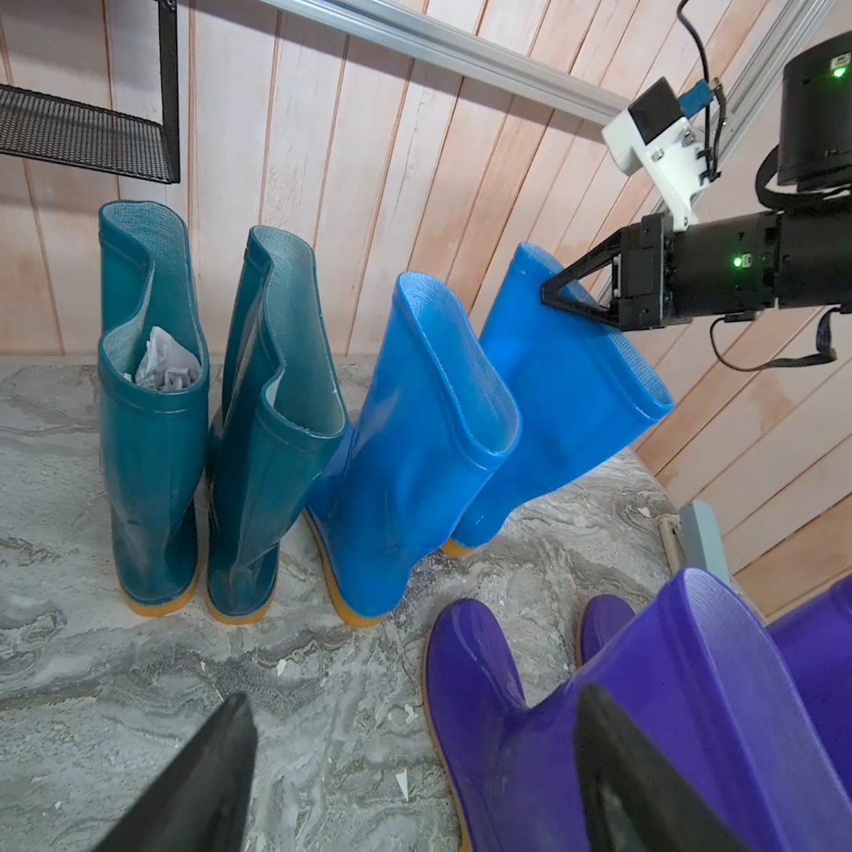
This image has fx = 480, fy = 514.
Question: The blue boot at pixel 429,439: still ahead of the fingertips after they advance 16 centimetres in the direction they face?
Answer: Yes.

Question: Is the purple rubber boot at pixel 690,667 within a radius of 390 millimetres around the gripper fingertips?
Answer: Yes.

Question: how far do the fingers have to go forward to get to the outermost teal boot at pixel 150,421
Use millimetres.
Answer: The outermost teal boot at pixel 150,421: 140 millimetres.

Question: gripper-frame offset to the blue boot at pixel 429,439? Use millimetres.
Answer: Shift 9 millimetres right, 48 millimetres down and 202 millimetres forward.

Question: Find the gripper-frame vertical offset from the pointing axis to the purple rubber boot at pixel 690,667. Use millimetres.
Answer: Shift 96 millimetres down.

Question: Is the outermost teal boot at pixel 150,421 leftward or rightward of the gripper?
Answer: Should be left.

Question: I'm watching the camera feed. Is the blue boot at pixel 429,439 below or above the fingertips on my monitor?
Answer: The blue boot at pixel 429,439 appears above the fingertips in the frame.

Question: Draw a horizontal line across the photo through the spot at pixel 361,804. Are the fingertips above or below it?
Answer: In the photo, the fingertips are above the spot at pixel 361,804.

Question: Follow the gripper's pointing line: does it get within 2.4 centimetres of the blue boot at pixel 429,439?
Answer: No.

